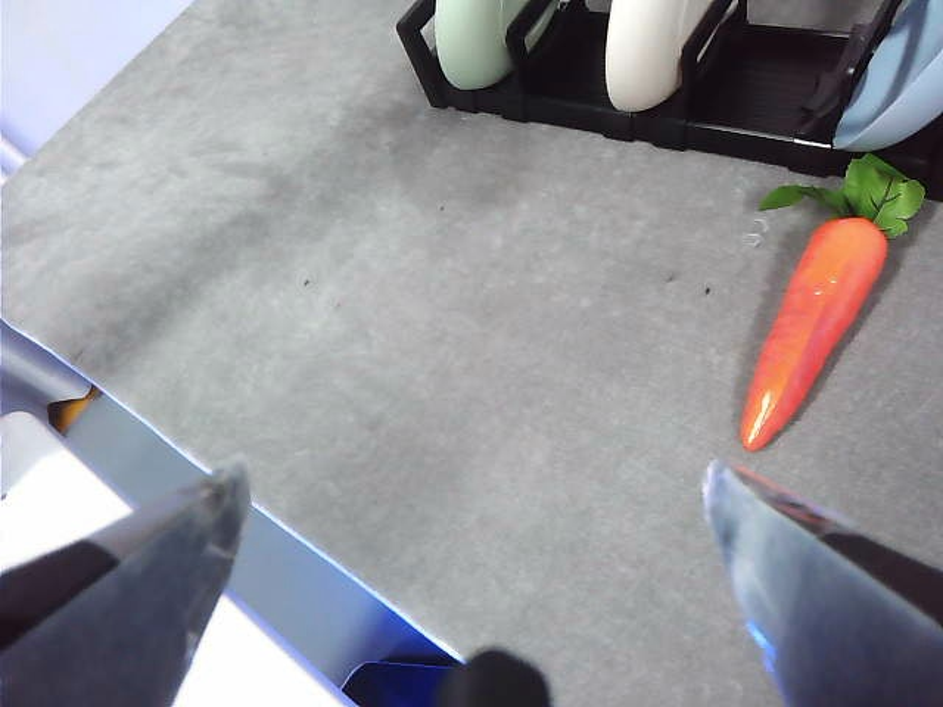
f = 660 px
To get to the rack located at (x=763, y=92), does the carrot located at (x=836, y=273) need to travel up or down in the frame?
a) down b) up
b) up
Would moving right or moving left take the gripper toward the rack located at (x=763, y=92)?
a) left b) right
b) right
